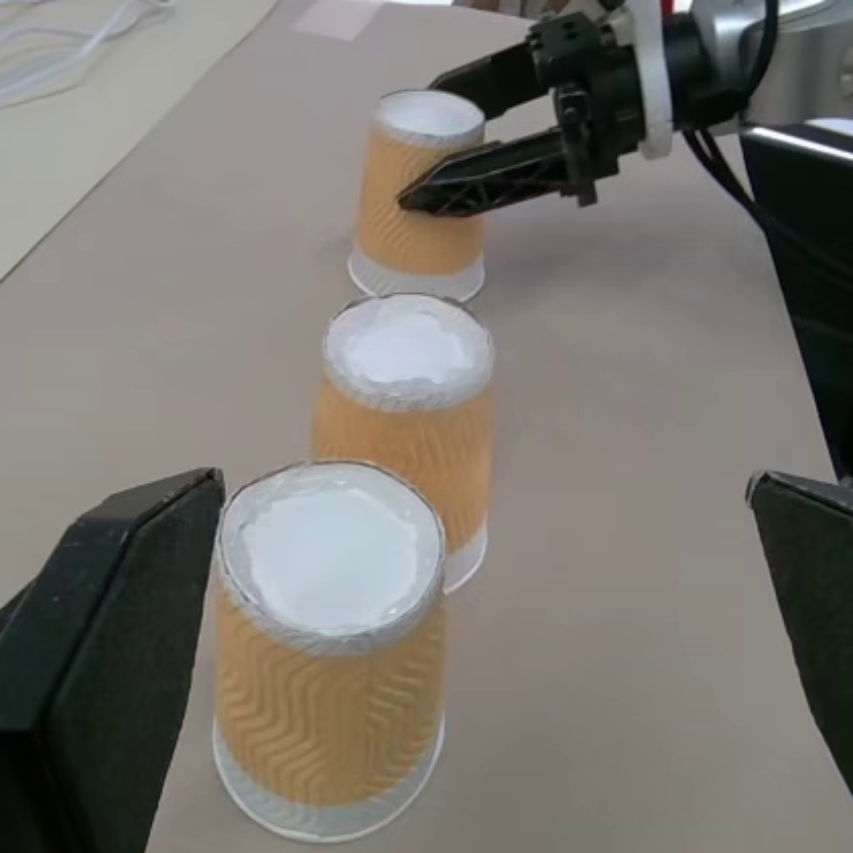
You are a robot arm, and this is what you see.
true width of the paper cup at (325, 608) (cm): 5.3
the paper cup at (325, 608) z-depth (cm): 16.4
